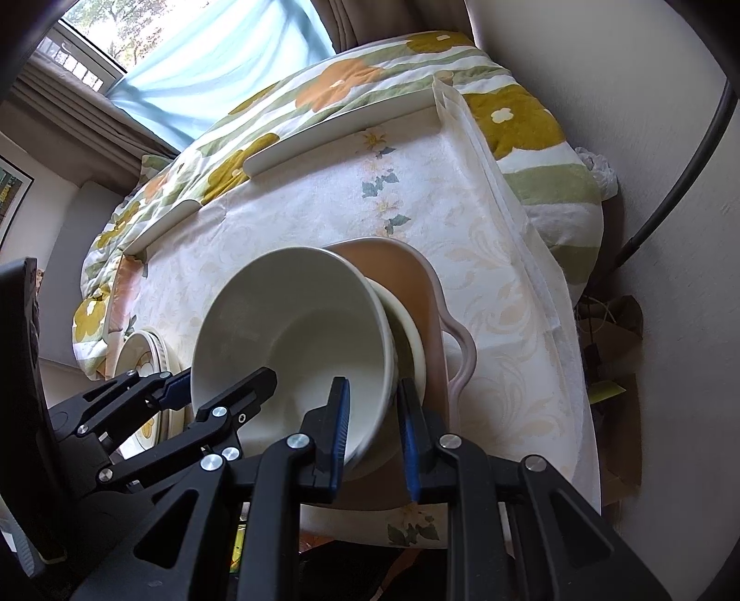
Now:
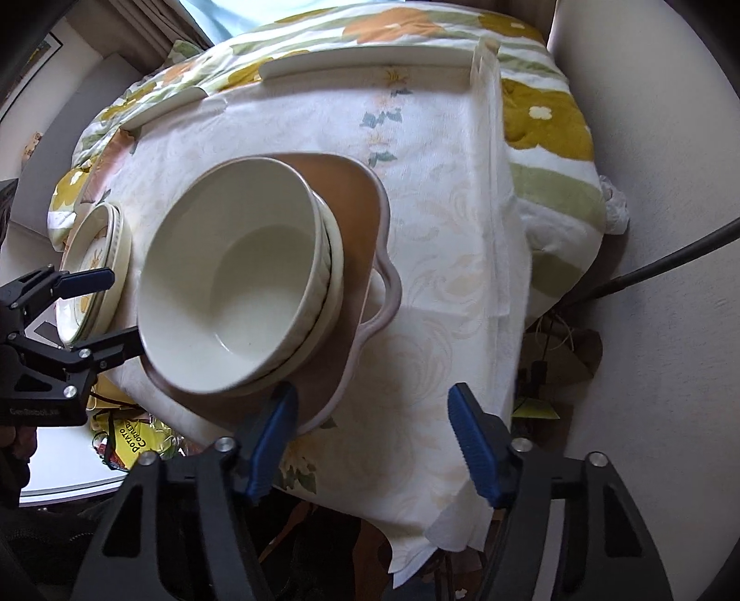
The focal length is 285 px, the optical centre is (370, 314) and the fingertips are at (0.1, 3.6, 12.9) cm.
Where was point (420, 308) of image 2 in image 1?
[483, 347]
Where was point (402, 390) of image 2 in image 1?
[491, 423]
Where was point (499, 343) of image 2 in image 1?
[560, 352]
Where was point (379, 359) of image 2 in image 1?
[463, 404]
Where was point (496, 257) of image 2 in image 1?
[532, 279]
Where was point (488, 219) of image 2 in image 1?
[512, 247]
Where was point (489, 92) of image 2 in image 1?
[464, 125]
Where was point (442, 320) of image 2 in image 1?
[505, 350]
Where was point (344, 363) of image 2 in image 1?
[447, 418]
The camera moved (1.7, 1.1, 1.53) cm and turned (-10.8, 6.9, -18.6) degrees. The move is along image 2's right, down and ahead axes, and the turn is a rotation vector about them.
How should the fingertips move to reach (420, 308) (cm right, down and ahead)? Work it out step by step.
Match in image 1: (483, 347)
Lens distortion: too large to triangulate
Estimated depth ~ 16.9 cm
Right of the camera = (x - centre x) * depth / focal length = (420 - 370) * 16.9 / 285 = 3.0 cm
Down from the camera = (y - centre y) * depth / focal length = (308 - 314) * 16.9 / 285 = -0.4 cm
Offset = (right, down, depth) - fingertips = (3.0, -0.4, 16.9) - (0.1, 3.6, 12.9) = (2.9, -4.0, 4.0) cm
Between the fingers? no
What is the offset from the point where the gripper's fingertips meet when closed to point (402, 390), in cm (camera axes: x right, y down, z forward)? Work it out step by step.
Match in image 1: (491, 423)
Lens distortion: too large to triangulate
Estimated depth ~ 16.1 cm
Right of the camera = (x - centre x) * depth / focal length = (402 - 370) * 16.1 / 285 = 1.8 cm
Down from the camera = (y - centre y) * depth / focal length = (390 - 314) * 16.1 / 285 = 4.3 cm
Offset = (right, down, depth) - fingertips = (1.8, 4.3, 16.1) - (0.1, 3.6, 12.9) = (1.7, 0.7, 3.2) cm
Between the fingers? no
